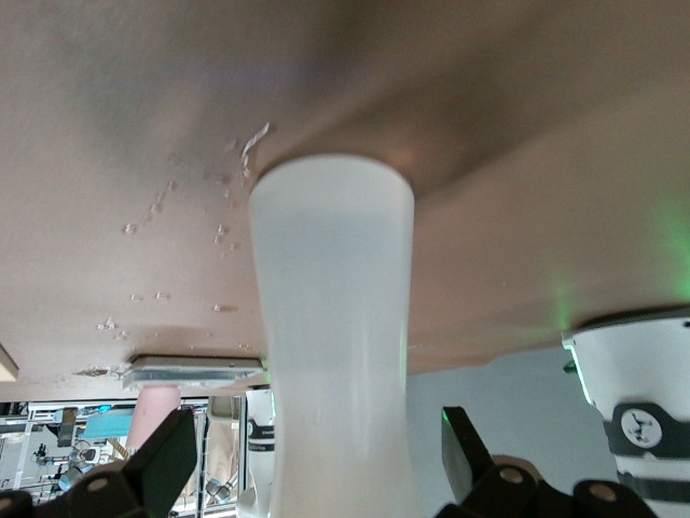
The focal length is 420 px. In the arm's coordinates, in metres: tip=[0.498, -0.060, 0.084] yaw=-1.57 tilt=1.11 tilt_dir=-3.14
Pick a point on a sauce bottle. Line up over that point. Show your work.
Sauce bottle: at (333, 344)
Where the gripper would land: (318, 204)
Gap right in the image ≈ 0.007 m
Gap up in the image ≈ 0.022 m (measured in the arm's xy plane; from this camera angle, the point appears below the landing spot)
Image right, in the arm's axes = (cos(yaw), sin(yaw)) = (cos(-1.57), sin(-1.57)) = (0.001, -1.000)
Image up, in the arm's axes = (-sin(yaw), cos(yaw)) = (1.000, 0.001)
Move = gap right * image right + gap up * image up = 0.007 * (0.001, -1.000) + 0.022 * (1.000, 0.001) = (0.022, -0.007) m
New position = tip + move = (0.498, -0.060) + (0.022, -0.007) = (0.520, -0.067) m
Length of the move = sqrt(0.022^2 + (-0.007)^2) = 0.023 m
Lined up before moving (within 0.02 m)? 0.023 >= 0.02, so no
